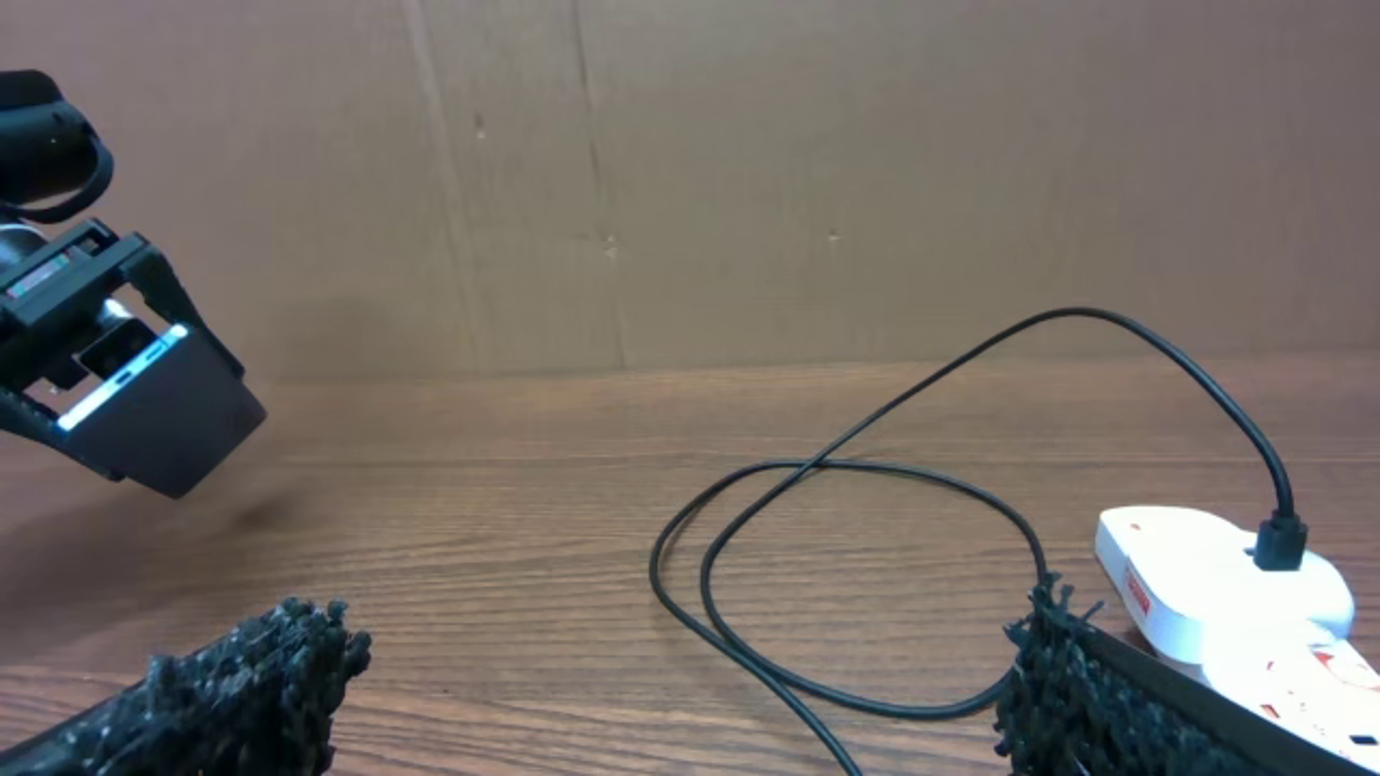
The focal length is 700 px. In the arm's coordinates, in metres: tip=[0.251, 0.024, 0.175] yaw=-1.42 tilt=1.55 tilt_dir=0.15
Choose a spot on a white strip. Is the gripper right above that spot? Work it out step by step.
White strip: pixel (1208, 583)
Where the gripper would land: below the image
Gap right in the image ≈ 0.195 m
Gap up in the image ≈ 0.146 m
Image right, in the arm's axes = (cos(yaw), sin(yaw)) = (cos(-1.42), sin(-1.42)) = (0.150, -0.989)
Image up, in the arm's axes = (-sin(yaw), cos(yaw)) = (0.989, 0.150)
Move = gap right × image right + gap up × image up = 0.195 × (0.150, -0.989) + 0.146 × (0.989, 0.150) = (0.174, -0.171) m
Goal = tip + move = (0.251, 0.024) + (0.174, -0.171) = (0.425, -0.147) m
Length of the move = √(0.174² + (-0.171)²) = 0.244 m
Lined up (within 0.02 m)? 0.244 ≥ 0.02, so no
